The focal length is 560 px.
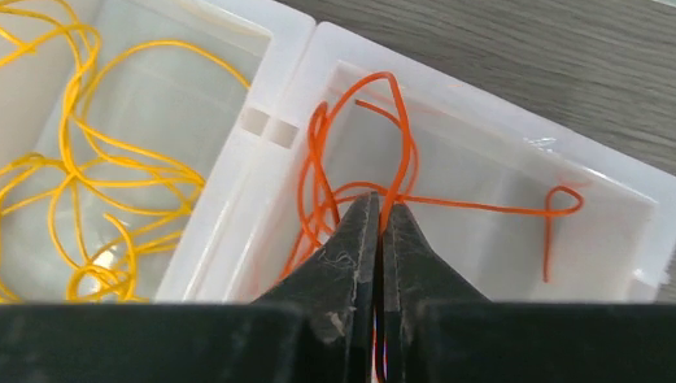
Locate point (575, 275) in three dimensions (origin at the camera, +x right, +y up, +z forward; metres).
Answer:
(0.081, -0.029, 0.186)

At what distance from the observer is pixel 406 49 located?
24.0 centimetres

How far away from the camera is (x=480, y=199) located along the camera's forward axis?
0.232 metres

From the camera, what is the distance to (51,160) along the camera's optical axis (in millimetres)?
253

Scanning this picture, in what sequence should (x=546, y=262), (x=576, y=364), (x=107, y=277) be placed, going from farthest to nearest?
1. (x=107, y=277)
2. (x=546, y=262)
3. (x=576, y=364)

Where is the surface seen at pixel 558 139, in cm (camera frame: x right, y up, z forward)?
(6.4, 1.5, 15.8)

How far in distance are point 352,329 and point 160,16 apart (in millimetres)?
214

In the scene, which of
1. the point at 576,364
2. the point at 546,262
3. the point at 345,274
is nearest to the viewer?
the point at 576,364

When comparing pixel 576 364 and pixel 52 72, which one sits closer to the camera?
pixel 576 364

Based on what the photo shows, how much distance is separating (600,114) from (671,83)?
34mm

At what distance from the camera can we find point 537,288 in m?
0.226

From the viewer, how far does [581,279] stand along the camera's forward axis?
7.06 inches

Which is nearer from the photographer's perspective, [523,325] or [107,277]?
[523,325]

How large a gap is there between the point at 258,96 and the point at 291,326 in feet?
0.439

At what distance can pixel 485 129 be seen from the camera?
0.161m

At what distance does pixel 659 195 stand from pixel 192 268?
5.37 inches

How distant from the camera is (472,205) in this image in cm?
23.1

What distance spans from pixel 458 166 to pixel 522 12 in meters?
0.074

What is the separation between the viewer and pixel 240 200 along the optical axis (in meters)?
0.166

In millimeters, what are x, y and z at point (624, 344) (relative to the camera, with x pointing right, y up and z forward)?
(17, -9, 32)

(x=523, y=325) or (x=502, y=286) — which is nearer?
(x=523, y=325)

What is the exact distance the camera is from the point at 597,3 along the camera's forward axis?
0.754ft

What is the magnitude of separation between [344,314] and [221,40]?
0.193 m
